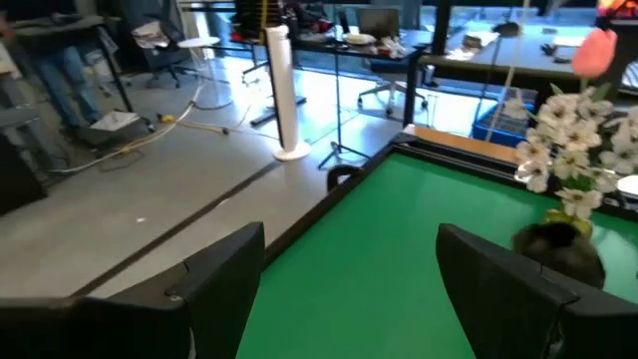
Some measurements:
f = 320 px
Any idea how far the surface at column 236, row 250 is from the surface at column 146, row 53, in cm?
That's roughly 464.5 cm.

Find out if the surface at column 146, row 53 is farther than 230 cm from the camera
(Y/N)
Y

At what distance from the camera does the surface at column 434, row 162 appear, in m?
0.767 m or so.

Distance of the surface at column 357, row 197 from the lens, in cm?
The surface at column 357, row 197 sits about 67.8 cm away.

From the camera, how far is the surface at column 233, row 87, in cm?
Roughly 389.1 cm.

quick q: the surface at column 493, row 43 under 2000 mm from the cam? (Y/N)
Y

